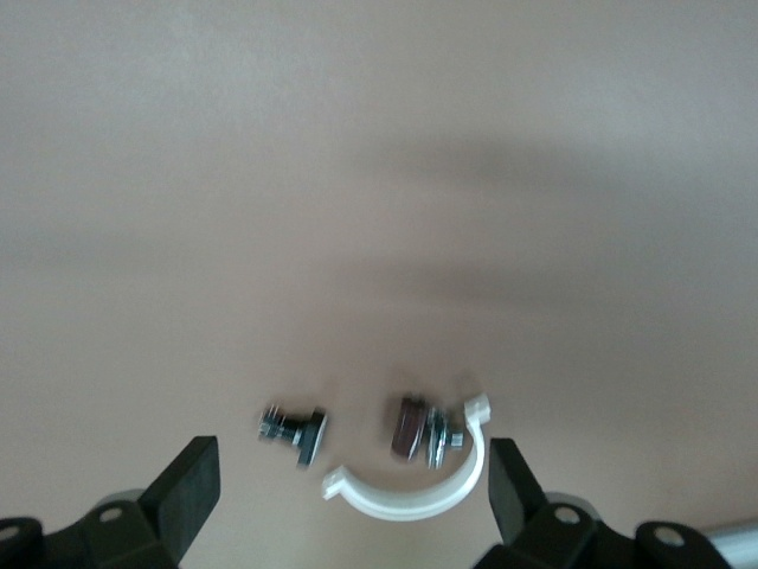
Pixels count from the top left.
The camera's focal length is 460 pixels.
Prompt: Find: distance between gripper tips and the white curved strip at (415, 497).
Response: 15.5 inches from the fingertips.

